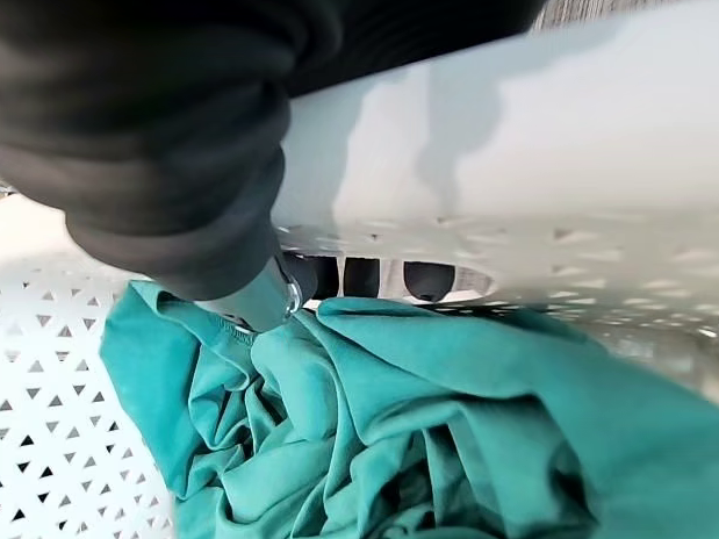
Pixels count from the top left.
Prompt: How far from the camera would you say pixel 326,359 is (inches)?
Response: 4.6

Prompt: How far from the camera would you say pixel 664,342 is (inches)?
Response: 4.7

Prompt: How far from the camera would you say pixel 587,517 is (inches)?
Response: 3.2

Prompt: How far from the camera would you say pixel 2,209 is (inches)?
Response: 4.1

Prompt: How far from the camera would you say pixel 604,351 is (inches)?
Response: 3.6

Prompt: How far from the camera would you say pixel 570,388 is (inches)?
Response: 3.3

